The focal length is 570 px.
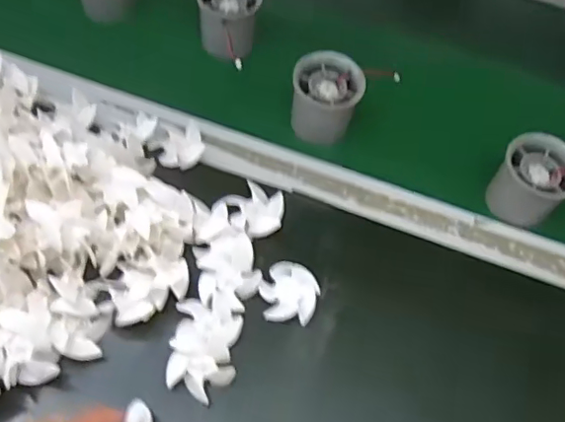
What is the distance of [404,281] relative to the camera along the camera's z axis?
0.44m

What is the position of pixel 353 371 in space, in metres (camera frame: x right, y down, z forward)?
(0.053, 0.120, 0.427)

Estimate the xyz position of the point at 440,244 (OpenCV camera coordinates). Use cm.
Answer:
(12.1, 2.5, 44.0)

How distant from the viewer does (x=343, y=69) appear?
459 millimetres

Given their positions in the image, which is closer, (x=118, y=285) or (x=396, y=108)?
(x=118, y=285)

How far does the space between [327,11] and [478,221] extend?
0.40 m

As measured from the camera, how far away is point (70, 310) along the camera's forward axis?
14.27 inches

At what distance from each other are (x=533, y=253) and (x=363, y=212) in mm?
134

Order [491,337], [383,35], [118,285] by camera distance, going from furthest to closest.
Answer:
[383,35] > [491,337] > [118,285]

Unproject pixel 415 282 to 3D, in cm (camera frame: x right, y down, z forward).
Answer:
(10.2, 5.5, 44.0)

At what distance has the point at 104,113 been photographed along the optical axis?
46.3 cm

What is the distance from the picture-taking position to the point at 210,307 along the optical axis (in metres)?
0.39

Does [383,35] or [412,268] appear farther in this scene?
[383,35]

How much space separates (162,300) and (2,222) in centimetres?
10.9

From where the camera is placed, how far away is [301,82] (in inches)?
17.73

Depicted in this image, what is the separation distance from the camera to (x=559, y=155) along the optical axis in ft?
1.42

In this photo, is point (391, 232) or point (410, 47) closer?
point (391, 232)

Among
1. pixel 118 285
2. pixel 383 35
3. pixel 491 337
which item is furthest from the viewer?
pixel 383 35

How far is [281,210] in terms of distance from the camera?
42.7 centimetres

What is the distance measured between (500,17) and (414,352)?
19.29 inches

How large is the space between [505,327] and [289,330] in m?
0.16

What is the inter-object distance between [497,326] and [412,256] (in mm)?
80

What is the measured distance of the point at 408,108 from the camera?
0.77 metres
